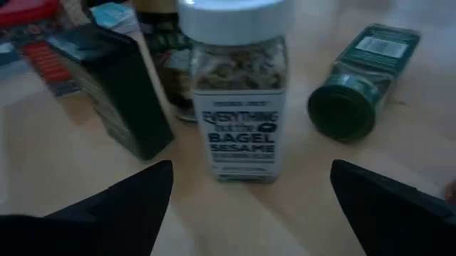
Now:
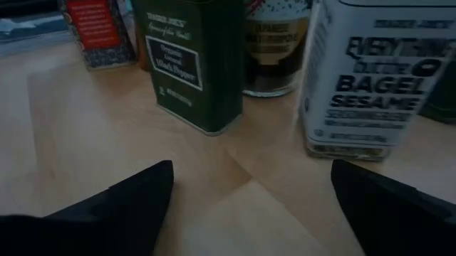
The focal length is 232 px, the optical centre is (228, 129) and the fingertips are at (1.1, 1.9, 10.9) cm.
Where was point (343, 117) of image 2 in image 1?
[225, 157]
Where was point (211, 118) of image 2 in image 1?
[143, 152]
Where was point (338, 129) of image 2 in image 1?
[226, 164]
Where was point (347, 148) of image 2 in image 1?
[241, 176]
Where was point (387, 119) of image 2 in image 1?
[258, 157]
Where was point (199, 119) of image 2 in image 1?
[136, 151]
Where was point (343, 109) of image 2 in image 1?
[222, 152]
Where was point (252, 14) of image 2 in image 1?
[166, 64]
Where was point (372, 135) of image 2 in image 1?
[253, 167]
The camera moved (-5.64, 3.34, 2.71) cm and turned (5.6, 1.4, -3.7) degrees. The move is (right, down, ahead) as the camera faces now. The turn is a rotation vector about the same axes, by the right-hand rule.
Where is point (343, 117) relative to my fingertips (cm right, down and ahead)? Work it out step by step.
Match in image 1: (225, 157)
Lens distortion: small
Corrected for the turn = (225, 157) rotated by (-5.6, -1.4, 3.7) degrees = (217, 180)
Shift in x = 217 - 343 = -126 px
Pixels from centre = 217 - 228 = -11 px
Depth = (focal length * move right - pixels from centre * move ahead) / shift = (232 * (-5.64) - (-11) * 2.71) / (-126) = (-1308.48 - (-29.81)) / (-126) = -1278.67 / (-126) = 10.1 cm
Right of the camera = (x - centre x) * depth / focal length = (343 - 228) * 10.1 / 232 = 5.0 cm
Down from the camera = (y - centre y) * depth / focal length = (117 - 129) * 10.1 / 232 = -0.5 cm
Offset = (right, down, depth) - fingertips = (5.0, -0.5, 10.1) - (1.1, 1.9, 10.9) = (3.9, -2.4, -0.8) cm
Between the fingers? no
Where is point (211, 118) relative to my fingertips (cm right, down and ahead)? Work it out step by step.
Match in image 1: (143, 152)
Lens distortion: small
Corrected for the turn = (143, 152) rotated by (-5.6, -1.4, 3.7) degrees = (133, 170)
Shift in x = 133 - 211 = -78 px
Pixels from centre = 133 - 228 = -95 px
Depth = (focal length * move right - pixels from centre * move ahead) / shift = (232 * (-5.64) - (-95) * 2.71) / (-78) = (-1308.48 - (-257.45)) / (-78) = -1051.03 / (-78) = 13.5 cm
Right of the camera = (x - centre x) * depth / focal length = (211 - 228) * 13.5 / 232 = -1.0 cm
Down from the camera = (y - centre y) * depth / focal length = (118 - 129) * 13.5 / 232 = -0.6 cm
Offset = (right, down, depth) - fingertips = (-1.0, -0.6, 13.5) - (1.1, 1.9, 10.9) = (-2.1, -2.5, 2.6) cm
Between the fingers? no
